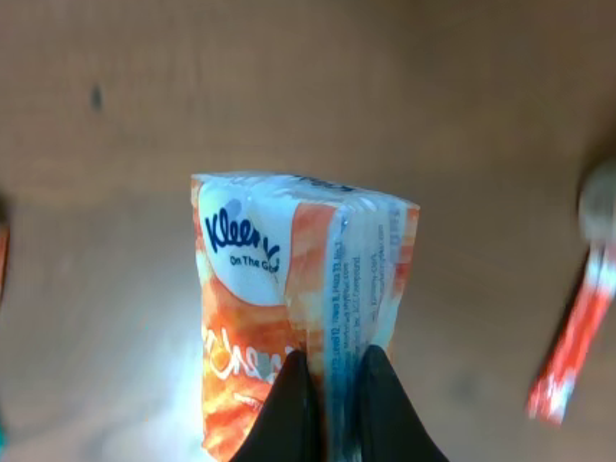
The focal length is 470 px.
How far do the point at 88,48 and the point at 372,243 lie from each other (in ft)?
1.25

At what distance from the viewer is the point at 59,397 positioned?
41.6 cm

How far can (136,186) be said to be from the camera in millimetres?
393

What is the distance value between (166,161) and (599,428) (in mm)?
446

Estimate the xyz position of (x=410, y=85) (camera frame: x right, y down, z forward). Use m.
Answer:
(0.085, -0.120, 0.379)

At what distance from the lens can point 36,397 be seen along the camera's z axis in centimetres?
41.7

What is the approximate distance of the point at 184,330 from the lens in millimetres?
407

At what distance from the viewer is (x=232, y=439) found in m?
0.12

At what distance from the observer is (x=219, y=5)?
0.37 m

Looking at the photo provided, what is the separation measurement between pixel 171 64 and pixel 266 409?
14.39 inches

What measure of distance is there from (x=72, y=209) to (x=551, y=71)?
16.37 inches

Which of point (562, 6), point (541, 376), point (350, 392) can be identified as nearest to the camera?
point (350, 392)

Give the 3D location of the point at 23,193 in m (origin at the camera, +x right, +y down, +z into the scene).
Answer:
(-0.236, -0.031, 0.395)

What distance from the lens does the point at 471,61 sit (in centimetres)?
37.5

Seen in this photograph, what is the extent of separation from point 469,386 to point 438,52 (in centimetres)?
28.8

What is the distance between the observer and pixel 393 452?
2.26 inches

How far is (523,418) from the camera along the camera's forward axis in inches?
16.17

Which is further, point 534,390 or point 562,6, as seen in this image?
point 534,390

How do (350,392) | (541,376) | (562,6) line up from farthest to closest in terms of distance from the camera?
(541,376) > (562,6) > (350,392)

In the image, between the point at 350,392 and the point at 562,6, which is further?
the point at 562,6

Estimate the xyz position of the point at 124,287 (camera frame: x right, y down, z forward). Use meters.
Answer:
(-0.155, 0.047, 0.403)

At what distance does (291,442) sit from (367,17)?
0.37 meters
